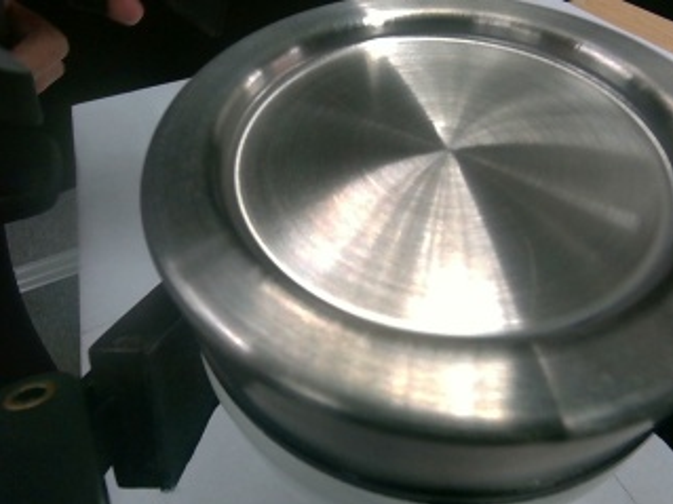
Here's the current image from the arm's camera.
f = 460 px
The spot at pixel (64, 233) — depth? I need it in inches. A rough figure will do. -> 57 in
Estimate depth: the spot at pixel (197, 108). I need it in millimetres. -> 83 mm
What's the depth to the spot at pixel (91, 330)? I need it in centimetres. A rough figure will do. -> 26 cm
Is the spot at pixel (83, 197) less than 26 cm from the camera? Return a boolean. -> false
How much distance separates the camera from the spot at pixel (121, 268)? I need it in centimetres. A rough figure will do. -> 29 cm
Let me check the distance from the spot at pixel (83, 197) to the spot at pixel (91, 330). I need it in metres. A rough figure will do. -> 0.12 m
